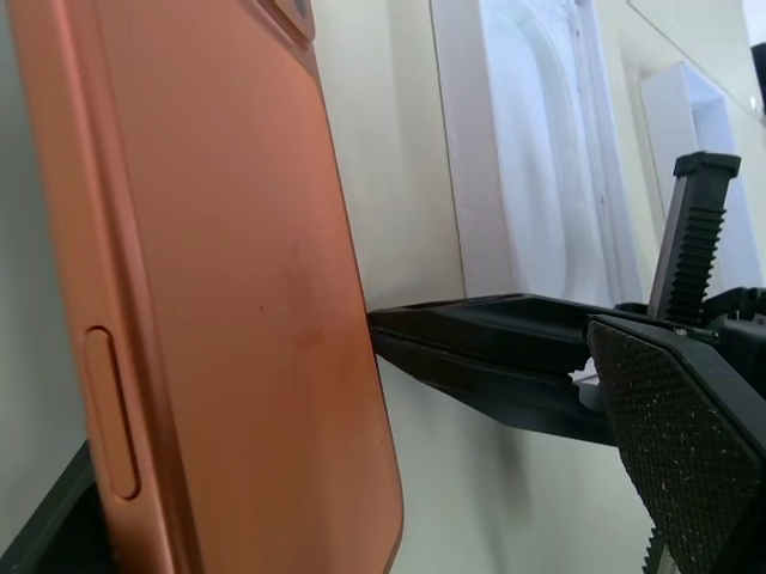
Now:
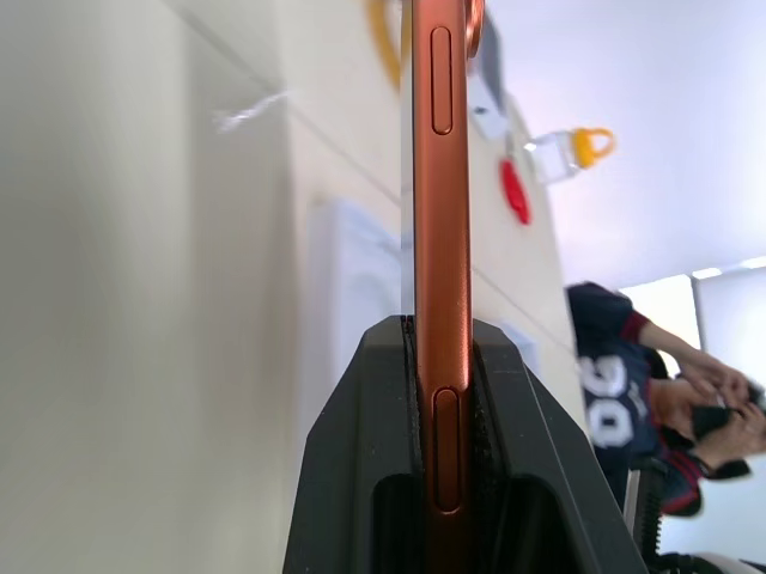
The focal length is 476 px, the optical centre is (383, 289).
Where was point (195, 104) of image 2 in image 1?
out of view
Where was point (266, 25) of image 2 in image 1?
out of view
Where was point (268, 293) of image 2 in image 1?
[399, 45]
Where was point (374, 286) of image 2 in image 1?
[519, 38]
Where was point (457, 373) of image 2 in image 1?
moved
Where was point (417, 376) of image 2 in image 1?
on the gripper
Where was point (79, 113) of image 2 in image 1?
out of view
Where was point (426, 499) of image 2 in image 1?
on the gripper
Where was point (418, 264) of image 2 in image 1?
moved
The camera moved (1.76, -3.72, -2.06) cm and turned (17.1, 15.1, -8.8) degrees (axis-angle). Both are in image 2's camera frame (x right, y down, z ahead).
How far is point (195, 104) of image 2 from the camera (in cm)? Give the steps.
Match in image 1: out of view, so can't triangulate
Depth ~ 19.2 cm
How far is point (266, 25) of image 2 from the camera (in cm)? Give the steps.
Match in image 1: out of view, so can't triangulate
Depth ~ 24.8 cm
